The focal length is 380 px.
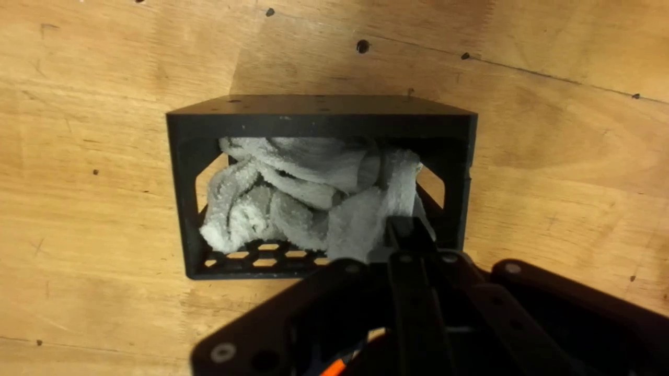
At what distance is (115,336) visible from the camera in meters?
0.342

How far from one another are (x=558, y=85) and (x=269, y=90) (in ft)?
0.731

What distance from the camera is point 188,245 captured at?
0.580ft

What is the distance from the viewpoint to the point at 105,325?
338 millimetres

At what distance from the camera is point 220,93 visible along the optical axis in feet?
0.937

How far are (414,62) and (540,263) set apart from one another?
0.212m

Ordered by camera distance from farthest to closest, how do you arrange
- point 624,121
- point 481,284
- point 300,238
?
point 624,121
point 300,238
point 481,284

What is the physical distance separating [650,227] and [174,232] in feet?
1.355

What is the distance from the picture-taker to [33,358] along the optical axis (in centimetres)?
34.4

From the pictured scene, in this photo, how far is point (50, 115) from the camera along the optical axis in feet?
0.931

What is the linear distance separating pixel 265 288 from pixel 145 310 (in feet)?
0.350

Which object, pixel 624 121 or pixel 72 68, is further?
pixel 624 121

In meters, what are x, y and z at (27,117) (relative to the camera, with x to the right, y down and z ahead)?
(-0.228, -0.054, 0.283)

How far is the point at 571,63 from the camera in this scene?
294mm

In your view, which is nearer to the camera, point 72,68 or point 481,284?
point 481,284

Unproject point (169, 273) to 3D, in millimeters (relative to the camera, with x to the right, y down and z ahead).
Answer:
(-142, 71, 327)

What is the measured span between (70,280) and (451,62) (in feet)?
1.172

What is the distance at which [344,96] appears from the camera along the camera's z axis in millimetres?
278

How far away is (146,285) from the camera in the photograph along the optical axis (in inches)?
12.97

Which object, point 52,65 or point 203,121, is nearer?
point 203,121

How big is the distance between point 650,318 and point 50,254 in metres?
0.384

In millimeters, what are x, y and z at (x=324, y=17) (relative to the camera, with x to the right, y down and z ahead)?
(-8, -124, 274)

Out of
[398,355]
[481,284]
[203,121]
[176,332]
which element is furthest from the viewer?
[176,332]
